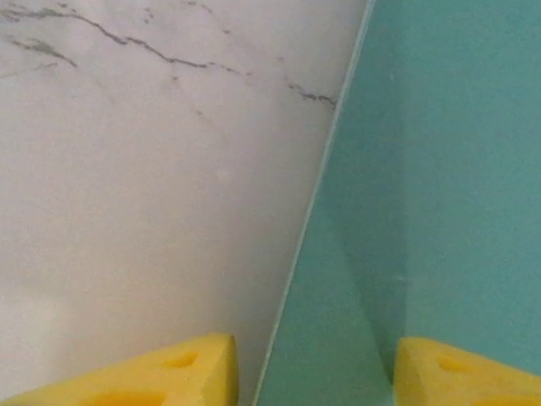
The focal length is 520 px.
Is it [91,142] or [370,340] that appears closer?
[91,142]

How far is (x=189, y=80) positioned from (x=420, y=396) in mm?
63

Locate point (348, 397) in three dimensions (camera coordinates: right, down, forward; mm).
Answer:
(17, 41, 108)

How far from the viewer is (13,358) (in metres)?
0.086

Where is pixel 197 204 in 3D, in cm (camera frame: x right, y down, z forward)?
(-1.3, 0.0, 9.2)

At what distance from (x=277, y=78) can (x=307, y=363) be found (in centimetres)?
5.7

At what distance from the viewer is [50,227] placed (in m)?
0.085

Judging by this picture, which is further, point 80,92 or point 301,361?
point 301,361

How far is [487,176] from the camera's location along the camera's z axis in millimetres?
111

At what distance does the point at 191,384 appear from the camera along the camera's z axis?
0.072 metres

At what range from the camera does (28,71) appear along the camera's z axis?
8.1cm

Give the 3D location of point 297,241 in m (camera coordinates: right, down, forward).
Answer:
(0.005, 0.007, 0.099)

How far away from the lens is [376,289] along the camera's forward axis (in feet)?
0.349

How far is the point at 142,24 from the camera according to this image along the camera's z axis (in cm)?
8.5

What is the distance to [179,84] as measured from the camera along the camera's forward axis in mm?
88

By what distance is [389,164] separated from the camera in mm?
103

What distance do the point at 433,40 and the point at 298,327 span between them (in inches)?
2.53

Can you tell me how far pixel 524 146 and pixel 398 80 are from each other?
37 millimetres

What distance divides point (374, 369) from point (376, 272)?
0.022 m
